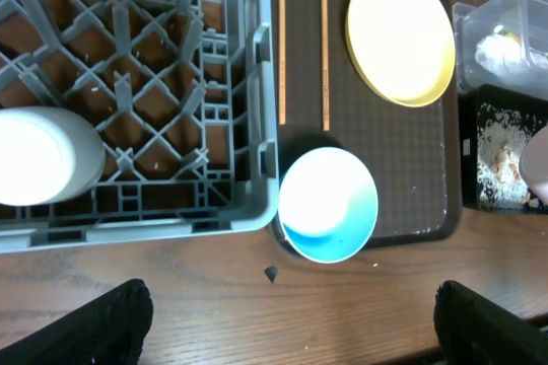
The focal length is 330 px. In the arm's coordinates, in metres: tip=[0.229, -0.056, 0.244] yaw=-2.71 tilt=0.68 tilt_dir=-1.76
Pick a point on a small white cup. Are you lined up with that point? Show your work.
Small white cup: pixel (32, 146)
Spot straight below the gripper: (176, 234)
Error right in the image ≈ -0.096 m
Error up in the image ≈ 0.062 m
Image right, in the arm's axes = (cos(yaw), sin(yaw)) = (cos(-2.71), sin(-2.71)) = (-0.908, -0.418)
Image up, in the arm's axes = (-sin(yaw), cos(yaw)) = (0.418, -0.908)
Move = error right × image right + error up × image up = -0.096 × (-0.908, -0.418) + 0.062 × (0.418, -0.908) = (0.113, -0.016) m
Target = tip + move = (0.229, -0.056) + (0.113, -0.016) = (0.342, -0.072) m
Length of the move = √(0.113² + (-0.016)²) = 0.114 m
Lined up (within 0.02 m)? 0.114 ≥ 0.02, so no
